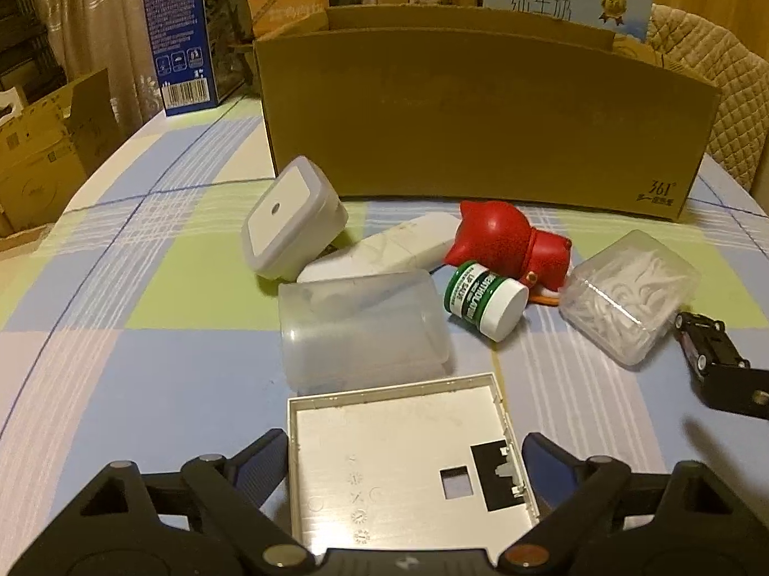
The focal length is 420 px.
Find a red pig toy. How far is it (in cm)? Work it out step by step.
Location: (494, 234)
Edges: (458, 228), (569, 260)
Apparent size = sqrt((569 - 458)^2 + (260 - 228)^2) = 116 px
Actual size: about 6.2 cm
Distance = focal length * actual size / apparent size = 420 * 6.2 / 116 = 22.4 cm
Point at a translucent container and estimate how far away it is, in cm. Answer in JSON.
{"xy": [621, 296], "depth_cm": 19.5}
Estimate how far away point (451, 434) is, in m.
0.15
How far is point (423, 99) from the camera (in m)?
0.23
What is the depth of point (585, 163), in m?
0.26
